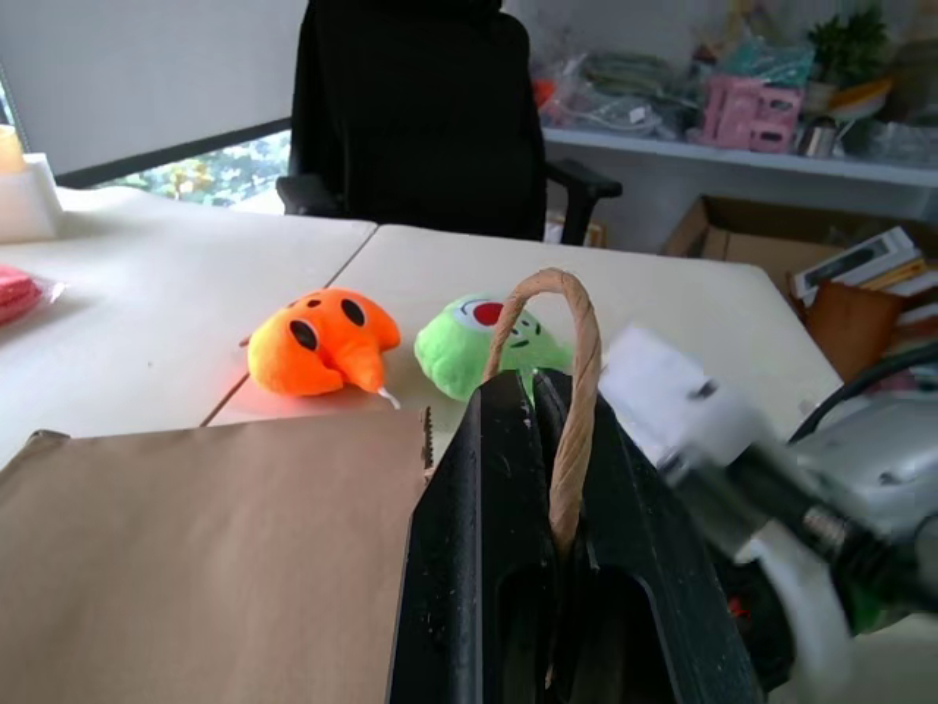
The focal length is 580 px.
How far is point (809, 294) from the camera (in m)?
1.274
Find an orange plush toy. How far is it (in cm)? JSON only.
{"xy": [324, 343], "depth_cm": 33.9}
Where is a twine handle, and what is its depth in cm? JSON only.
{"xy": [575, 448], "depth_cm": 6.5}
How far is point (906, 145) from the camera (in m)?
1.276
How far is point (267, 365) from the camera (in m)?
0.324
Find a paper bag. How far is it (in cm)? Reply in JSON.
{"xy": [202, 565], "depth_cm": 23.7}
